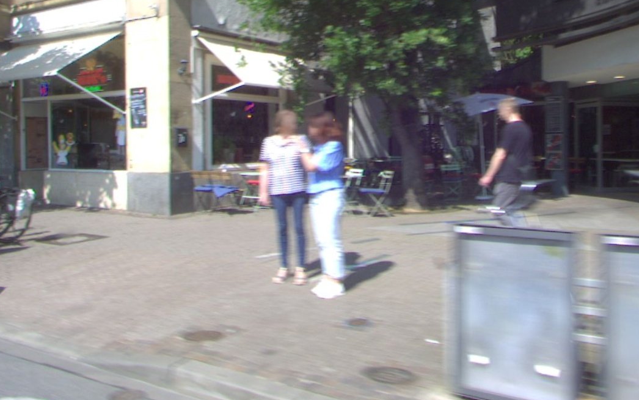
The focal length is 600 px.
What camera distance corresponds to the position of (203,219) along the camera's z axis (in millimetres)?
10761

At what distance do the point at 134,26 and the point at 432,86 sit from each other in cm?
587

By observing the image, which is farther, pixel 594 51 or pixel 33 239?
pixel 594 51

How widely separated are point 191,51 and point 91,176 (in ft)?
11.5

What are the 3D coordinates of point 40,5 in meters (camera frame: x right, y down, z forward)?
(-6.12, -4.13, 13.44)

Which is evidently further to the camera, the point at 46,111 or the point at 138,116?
the point at 46,111

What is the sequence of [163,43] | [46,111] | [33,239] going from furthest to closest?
[46,111], [163,43], [33,239]

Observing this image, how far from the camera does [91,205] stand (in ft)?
42.6

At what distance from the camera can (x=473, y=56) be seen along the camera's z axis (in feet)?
36.8

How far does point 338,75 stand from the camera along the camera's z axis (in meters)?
10.2

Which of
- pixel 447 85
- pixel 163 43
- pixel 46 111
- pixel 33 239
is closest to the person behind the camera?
pixel 33 239

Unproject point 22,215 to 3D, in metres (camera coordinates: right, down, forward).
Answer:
(-4.19, 0.19, 8.96)

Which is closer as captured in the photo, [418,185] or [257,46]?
[257,46]

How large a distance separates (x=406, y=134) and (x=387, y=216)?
183cm

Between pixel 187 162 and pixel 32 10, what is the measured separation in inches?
221

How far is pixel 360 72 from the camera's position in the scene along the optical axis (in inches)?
407

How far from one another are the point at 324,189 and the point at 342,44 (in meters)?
4.89

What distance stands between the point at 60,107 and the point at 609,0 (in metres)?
12.8

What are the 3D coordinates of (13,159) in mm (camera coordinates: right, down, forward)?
(-7085, -931, 14536)

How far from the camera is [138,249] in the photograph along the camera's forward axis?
8.19m

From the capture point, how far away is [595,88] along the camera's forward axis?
14121 millimetres

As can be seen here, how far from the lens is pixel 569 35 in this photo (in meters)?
10.6

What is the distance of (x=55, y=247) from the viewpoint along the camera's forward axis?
27.9 feet
